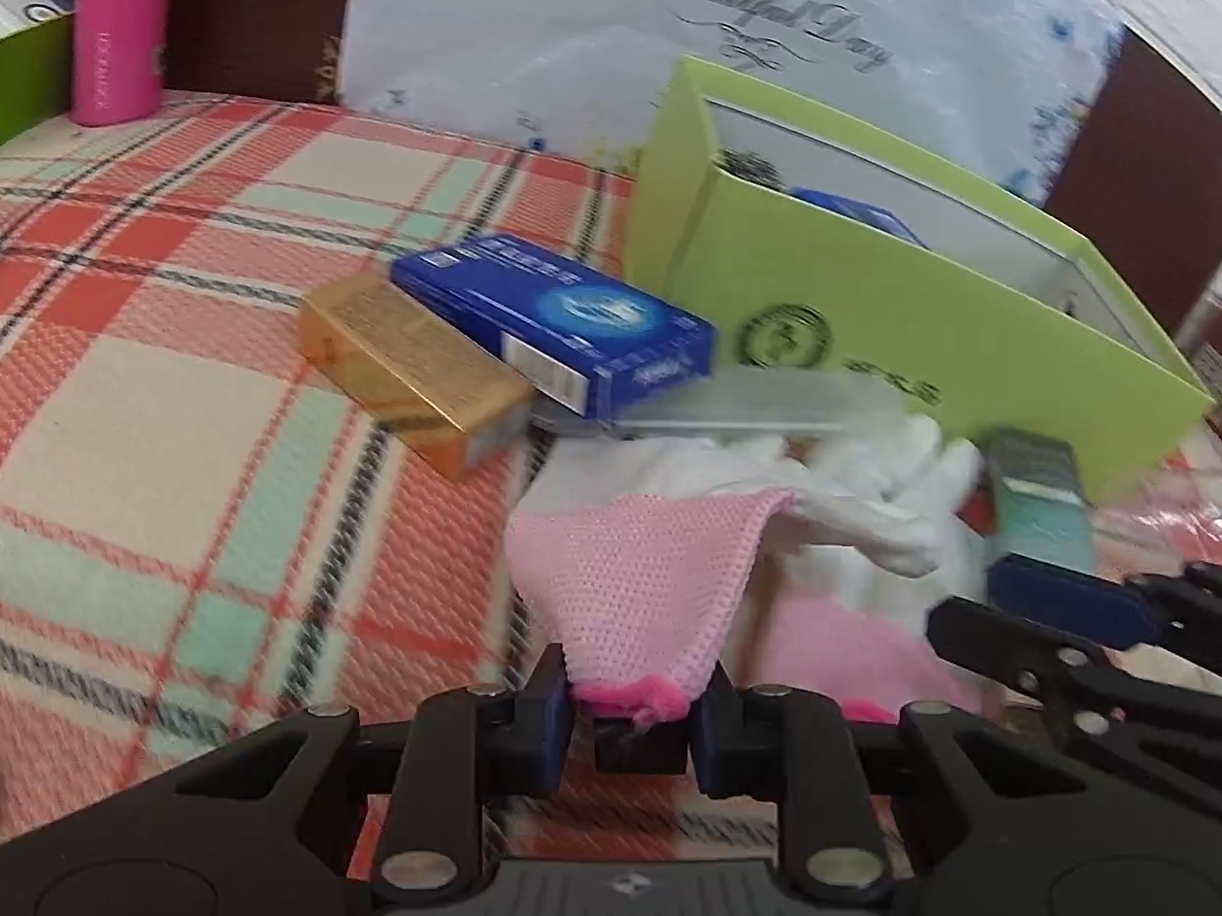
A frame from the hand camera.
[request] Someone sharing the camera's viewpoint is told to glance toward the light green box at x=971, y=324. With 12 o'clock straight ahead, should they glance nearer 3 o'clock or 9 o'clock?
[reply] 3 o'clock
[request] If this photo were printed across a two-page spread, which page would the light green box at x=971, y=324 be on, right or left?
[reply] Right
